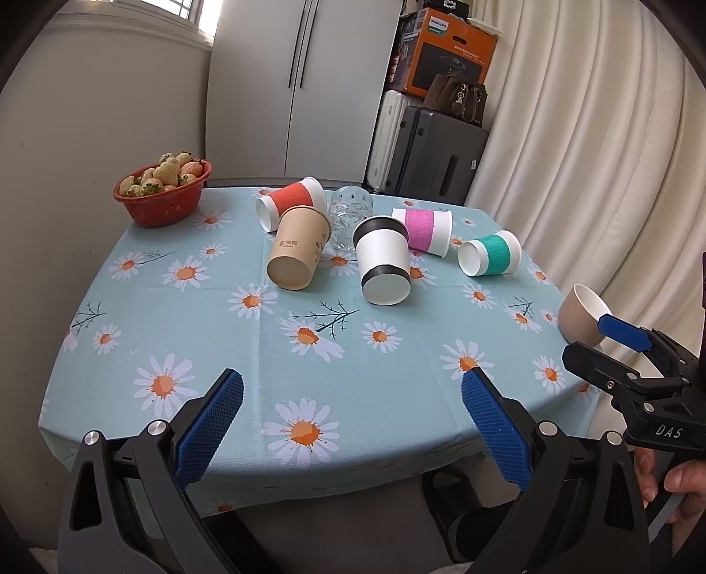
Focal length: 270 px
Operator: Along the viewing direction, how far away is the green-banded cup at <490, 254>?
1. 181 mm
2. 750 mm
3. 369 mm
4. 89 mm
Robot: 3
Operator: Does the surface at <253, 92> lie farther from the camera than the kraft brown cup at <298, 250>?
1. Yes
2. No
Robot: 1
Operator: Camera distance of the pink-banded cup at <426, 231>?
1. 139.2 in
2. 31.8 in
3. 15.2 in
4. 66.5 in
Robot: 3
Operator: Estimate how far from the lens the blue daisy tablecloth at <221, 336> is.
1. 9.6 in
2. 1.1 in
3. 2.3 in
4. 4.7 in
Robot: 1
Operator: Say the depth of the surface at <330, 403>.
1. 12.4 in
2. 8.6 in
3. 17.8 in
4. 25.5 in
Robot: 2
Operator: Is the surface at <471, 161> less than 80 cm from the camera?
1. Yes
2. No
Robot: 2
